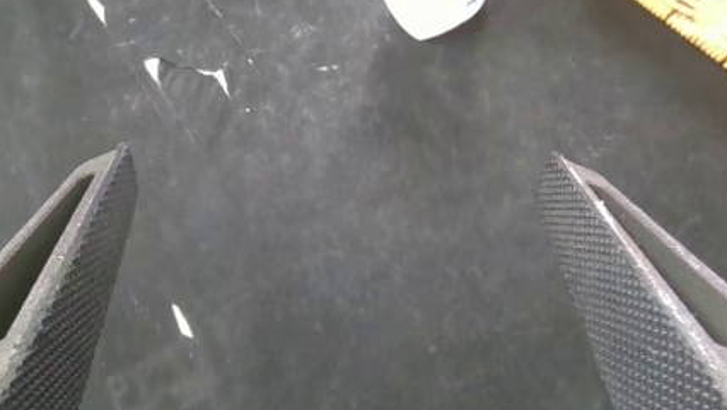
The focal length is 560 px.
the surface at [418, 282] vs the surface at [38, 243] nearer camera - The surface at [38, 243]
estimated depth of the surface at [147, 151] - 28.5 cm
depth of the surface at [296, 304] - 25.0 cm
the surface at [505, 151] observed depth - 26.8 cm
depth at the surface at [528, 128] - 27.0 cm
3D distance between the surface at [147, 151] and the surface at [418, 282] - 15.7 cm
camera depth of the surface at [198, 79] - 29.9 cm
